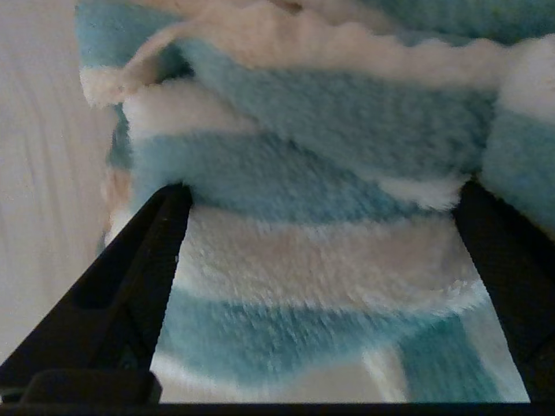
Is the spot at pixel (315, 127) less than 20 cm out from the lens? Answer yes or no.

Yes

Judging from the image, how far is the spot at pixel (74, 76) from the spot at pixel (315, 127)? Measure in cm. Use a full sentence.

The estimated distance from the spot at pixel (315, 127) to the spot at pixel (74, 76) is 13.2 cm.

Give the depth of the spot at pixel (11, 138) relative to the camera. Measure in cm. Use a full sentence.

The spot at pixel (11, 138) lies at roughly 18.4 cm from the camera.

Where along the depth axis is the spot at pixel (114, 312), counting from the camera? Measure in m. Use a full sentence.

The camera is separated from the spot at pixel (114, 312) by 0.075 m.

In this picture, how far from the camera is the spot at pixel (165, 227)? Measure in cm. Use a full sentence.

In camera coordinates, the spot at pixel (165, 227) has a depth of 10.4 cm.

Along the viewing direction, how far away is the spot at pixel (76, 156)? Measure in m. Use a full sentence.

The camera is separated from the spot at pixel (76, 156) by 0.179 m.

